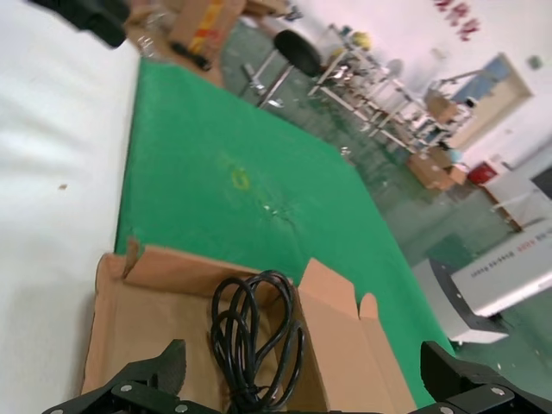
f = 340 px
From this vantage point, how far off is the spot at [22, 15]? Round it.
20 inches.

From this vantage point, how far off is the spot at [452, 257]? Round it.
135 inches.

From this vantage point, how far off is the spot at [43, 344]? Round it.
10 inches.

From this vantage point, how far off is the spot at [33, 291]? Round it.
11 inches.

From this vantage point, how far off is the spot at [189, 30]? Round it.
61 inches.

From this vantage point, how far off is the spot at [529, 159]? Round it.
233 inches.

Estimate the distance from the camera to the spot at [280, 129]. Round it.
31 inches.

